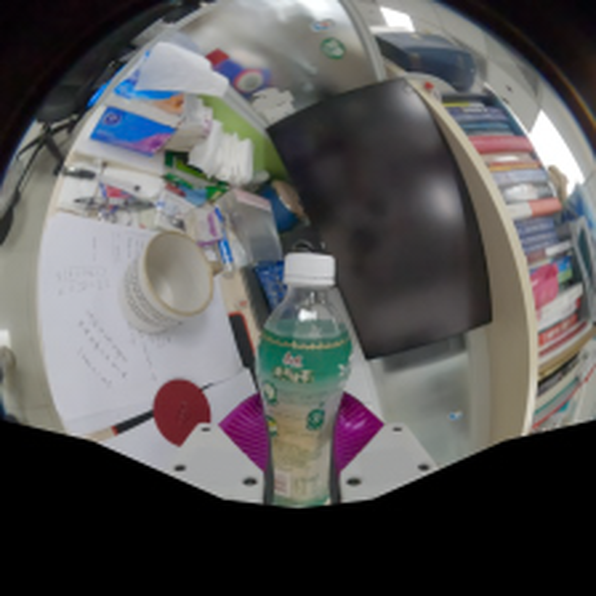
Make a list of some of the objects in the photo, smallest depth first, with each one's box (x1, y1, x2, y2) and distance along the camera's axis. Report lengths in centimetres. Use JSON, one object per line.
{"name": "white paper sheet", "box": [104, 370, 255, 471], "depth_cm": 16.4}
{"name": "red round coaster", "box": [154, 380, 210, 447], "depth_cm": 23.2}
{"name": "white mug", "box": [120, 231, 213, 333], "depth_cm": 26.6}
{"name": "black monitor", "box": [269, 80, 492, 359], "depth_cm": 36.7}

